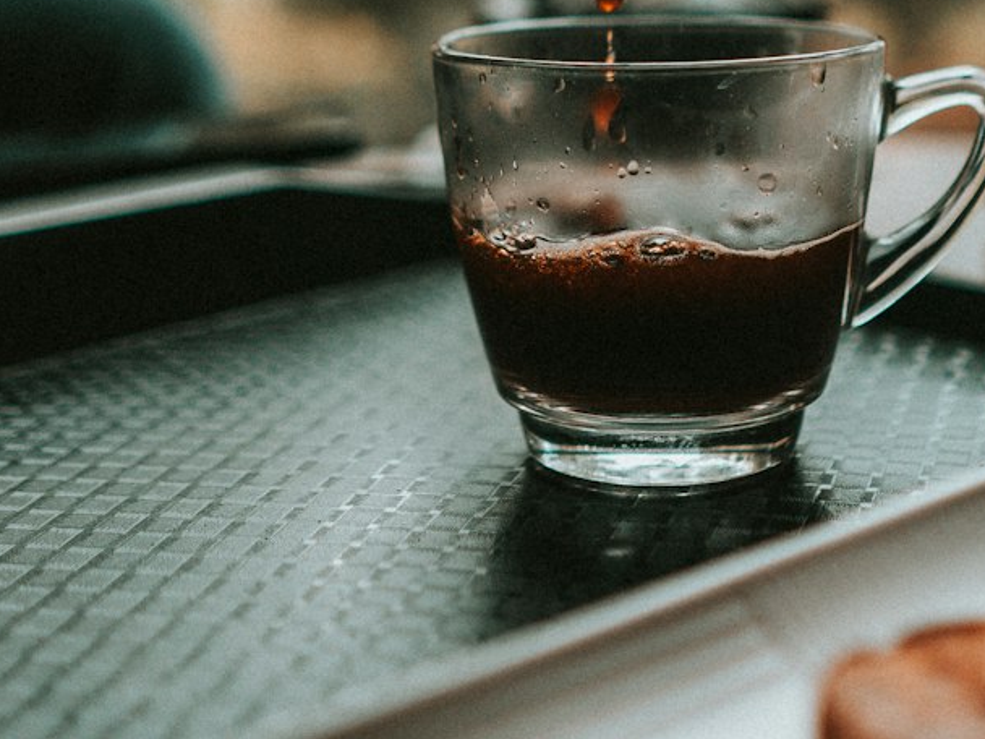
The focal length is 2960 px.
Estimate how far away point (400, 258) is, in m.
0.650
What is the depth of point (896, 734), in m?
0.373
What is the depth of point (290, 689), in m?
0.422
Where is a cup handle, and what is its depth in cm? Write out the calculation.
Position in the image: (958, 193)
Opposite edges: (862, 324), (977, 67)
Size in pixels = sqrt((977 - 862)**2 + (324 - 67)**2) = 282 px
Actual size ~ 5.0 cm
Distance = focal length * actual size / size in pixels = 2960 * 5.0 / 282 = 52.5 cm
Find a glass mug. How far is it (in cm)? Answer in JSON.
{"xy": [682, 227], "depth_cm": 48.0}
